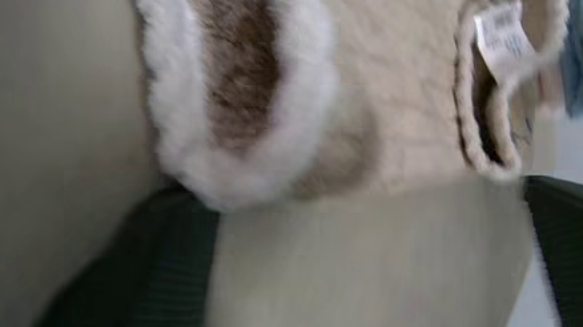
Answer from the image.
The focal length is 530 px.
* **breadth of the white barcode label @ (x=503, y=45):** 2.5 cm
* **max dimension of the white barcode label @ (x=503, y=45):** 3.5 cm
